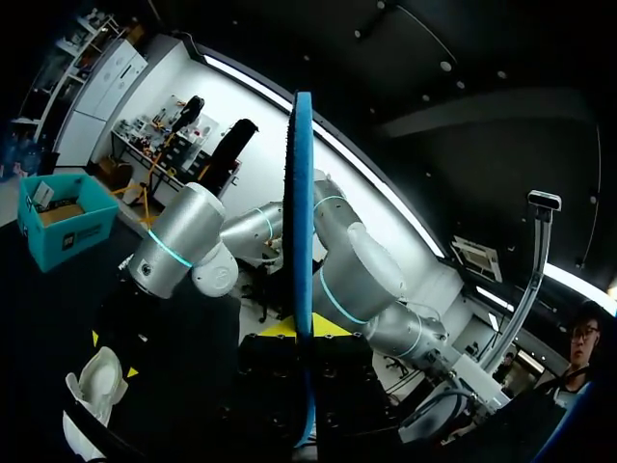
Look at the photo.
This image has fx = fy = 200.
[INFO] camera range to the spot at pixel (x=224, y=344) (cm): 61.1
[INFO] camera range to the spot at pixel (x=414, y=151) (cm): 299.1
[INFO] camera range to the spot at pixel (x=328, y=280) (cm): 29.9
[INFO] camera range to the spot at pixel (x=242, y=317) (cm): 222.1
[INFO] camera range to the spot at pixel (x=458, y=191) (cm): 279.8
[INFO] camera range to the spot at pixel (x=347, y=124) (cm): 277.3
